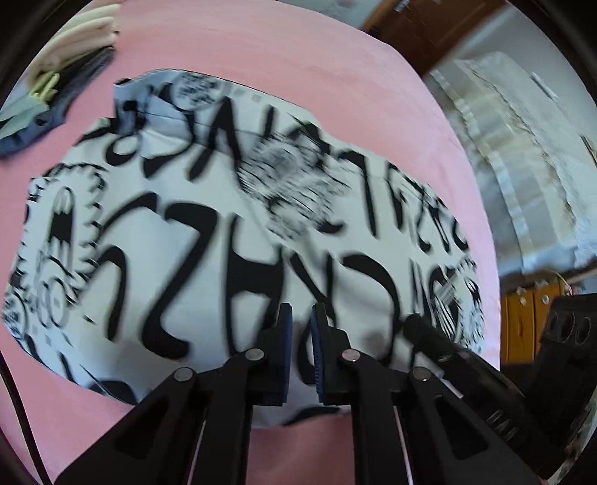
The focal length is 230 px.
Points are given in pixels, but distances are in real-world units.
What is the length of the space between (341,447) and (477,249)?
48.0 cm

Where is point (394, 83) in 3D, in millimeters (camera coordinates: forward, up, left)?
(563, 551, -306)

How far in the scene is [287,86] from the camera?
1.082 ft

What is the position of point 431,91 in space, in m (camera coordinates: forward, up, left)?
(1.299, 1.289, -1.054)

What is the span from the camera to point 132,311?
151 millimetres

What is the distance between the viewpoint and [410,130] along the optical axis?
458 millimetres

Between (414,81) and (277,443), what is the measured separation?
1.194m

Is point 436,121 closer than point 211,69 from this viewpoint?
No

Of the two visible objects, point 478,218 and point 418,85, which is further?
point 418,85

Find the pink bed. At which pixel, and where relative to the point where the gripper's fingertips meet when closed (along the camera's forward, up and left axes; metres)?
(298, 63), offset (0.251, 0.448, 0.004)

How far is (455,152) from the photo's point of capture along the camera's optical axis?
1.857 ft

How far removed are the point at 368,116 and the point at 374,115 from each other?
0.024m

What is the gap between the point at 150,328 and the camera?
0.154 m

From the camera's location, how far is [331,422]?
188 mm

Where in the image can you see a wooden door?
(417, 26)

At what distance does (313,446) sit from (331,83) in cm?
60.0

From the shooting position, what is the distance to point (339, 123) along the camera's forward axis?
342 millimetres

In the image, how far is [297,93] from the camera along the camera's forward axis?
0.332 metres

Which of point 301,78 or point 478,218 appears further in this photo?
point 478,218
